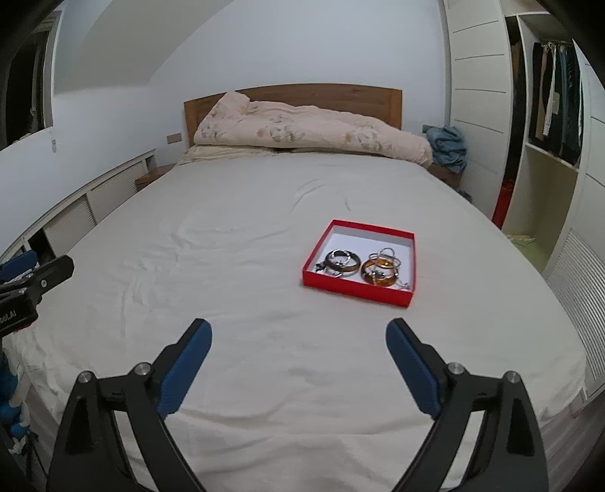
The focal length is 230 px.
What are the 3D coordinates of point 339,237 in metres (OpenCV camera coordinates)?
(0.097, -0.035, 0.545)

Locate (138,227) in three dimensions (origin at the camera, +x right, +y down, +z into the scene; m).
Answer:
(-0.551, -0.086, 0.657)

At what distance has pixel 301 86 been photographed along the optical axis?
1420 mm

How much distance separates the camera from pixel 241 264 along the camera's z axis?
48.1 centimetres

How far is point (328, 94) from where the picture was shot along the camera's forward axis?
4.729ft

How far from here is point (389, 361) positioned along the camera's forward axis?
286mm

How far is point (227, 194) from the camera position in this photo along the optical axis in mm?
821

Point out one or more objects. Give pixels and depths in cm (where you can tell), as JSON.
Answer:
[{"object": "dark bangle", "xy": [354, 261]}, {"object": "red jewelry box", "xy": [410, 265], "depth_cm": 44.2}, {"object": "amber bangle", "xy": [380, 278]}]

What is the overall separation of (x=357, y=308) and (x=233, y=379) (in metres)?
0.227

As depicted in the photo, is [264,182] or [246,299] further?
[264,182]

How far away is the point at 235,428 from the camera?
215 millimetres

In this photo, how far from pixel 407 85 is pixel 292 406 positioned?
2.032 m

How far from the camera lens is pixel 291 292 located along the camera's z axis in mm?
412

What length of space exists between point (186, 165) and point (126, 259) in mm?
1094

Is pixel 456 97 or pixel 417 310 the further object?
pixel 456 97

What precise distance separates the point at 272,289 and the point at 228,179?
73.4 centimetres

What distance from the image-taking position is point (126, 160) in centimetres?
139.3

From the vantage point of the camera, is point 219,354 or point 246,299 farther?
point 246,299
